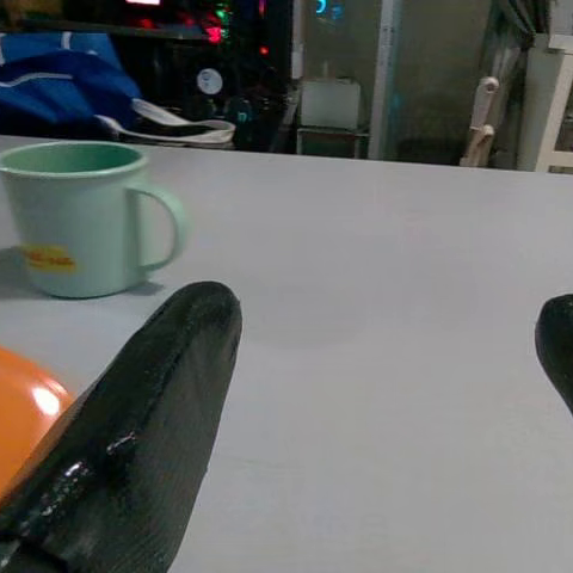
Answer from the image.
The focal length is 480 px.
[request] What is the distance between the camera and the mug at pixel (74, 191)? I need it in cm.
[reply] 25.4
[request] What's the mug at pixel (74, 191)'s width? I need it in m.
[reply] 0.085
